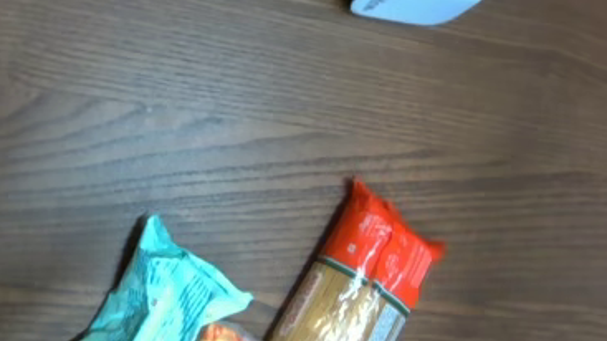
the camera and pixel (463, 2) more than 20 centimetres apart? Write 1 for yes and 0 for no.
1
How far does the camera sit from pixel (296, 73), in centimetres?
39.8 centimetres
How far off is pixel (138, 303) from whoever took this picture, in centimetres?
31.7 centimetres
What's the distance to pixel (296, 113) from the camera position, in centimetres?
39.7 centimetres
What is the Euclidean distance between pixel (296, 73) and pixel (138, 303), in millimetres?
197 millimetres
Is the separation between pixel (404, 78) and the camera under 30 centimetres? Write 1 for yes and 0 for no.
0
